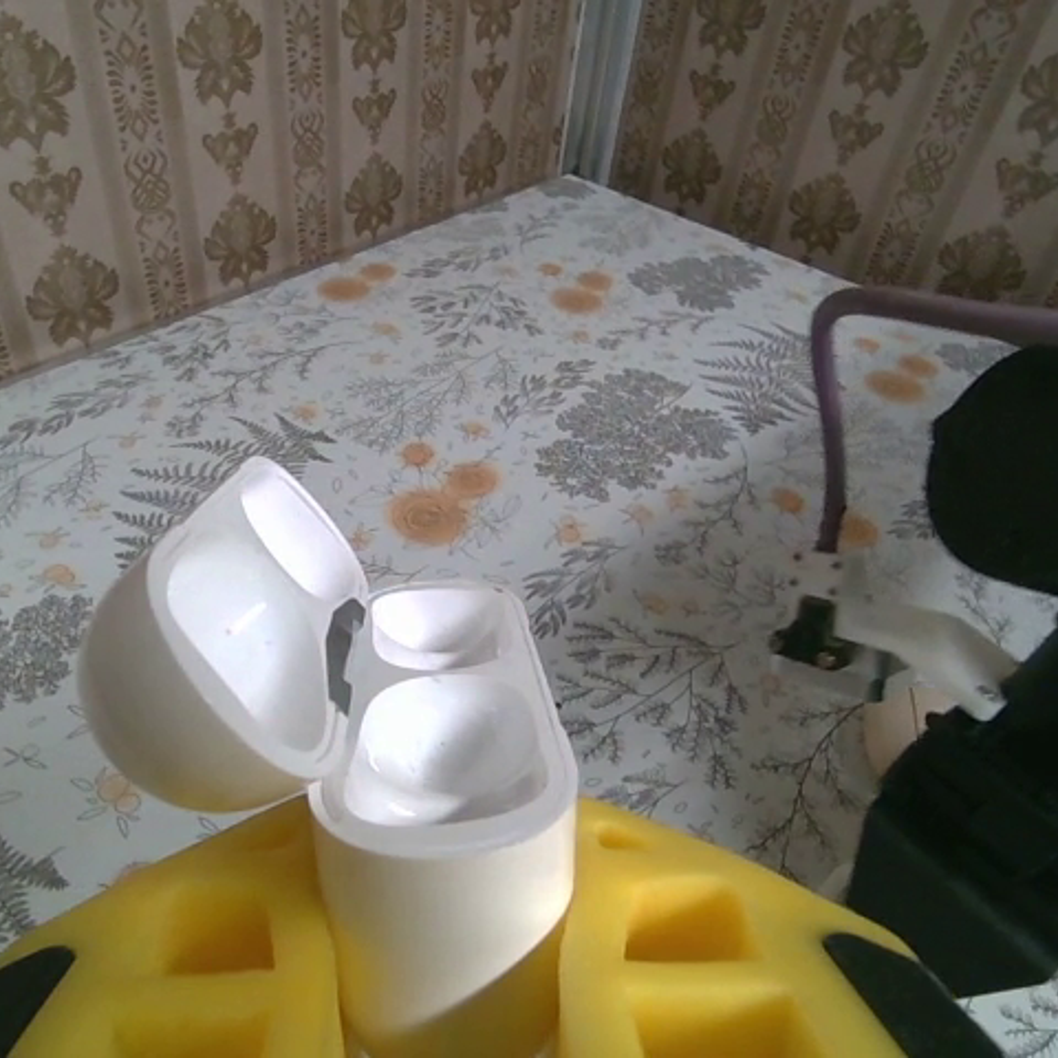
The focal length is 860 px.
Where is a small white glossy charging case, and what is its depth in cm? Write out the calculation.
Location: (250, 677)
Edges: (179, 528), (546, 939)
Span in the image = √((546 − 179)² + (939 − 528)²) = 551 px
Real span ≈ 4.4 cm
Distance = focal length × real span / span in the image = 860 × 4.4 / 551 = 6.9 cm
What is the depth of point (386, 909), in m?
0.06
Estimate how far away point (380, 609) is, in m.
0.10
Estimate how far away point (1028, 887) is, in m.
0.24
